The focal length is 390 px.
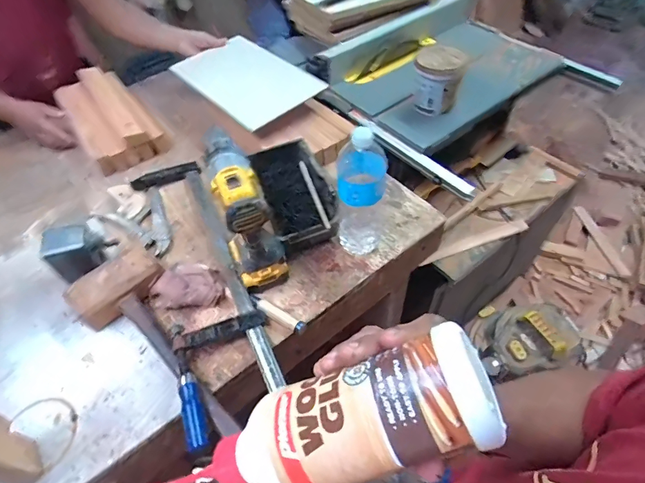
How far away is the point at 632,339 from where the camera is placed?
139.8cm

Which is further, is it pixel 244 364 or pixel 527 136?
pixel 527 136

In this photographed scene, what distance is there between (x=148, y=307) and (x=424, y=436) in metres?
0.595

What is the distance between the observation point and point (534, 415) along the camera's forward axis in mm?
389

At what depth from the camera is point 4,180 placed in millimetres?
995

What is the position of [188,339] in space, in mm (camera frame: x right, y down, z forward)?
(-210, 154, 619)

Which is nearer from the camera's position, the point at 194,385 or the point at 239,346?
the point at 194,385

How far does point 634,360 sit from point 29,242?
71.95 inches

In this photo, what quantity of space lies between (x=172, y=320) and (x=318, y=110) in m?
0.594

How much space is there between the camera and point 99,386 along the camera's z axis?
0.619m

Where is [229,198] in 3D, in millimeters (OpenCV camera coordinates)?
(-121, -56, 515)

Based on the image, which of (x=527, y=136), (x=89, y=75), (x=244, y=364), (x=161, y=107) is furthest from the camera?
(x=527, y=136)

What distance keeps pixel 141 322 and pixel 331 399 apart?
53.9cm

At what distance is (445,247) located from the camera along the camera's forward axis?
108.5cm

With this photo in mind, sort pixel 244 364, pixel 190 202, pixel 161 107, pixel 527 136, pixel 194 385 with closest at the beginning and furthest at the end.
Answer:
pixel 194 385 < pixel 244 364 < pixel 190 202 < pixel 161 107 < pixel 527 136

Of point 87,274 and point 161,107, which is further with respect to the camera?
point 161,107

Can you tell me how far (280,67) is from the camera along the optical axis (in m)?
0.984

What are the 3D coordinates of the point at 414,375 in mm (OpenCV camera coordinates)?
(48, 70, 206)

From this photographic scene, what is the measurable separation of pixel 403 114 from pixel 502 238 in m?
0.442

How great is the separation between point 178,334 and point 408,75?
758mm

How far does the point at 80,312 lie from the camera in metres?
0.642

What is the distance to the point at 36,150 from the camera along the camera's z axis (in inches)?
40.60

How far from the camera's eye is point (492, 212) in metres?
1.180
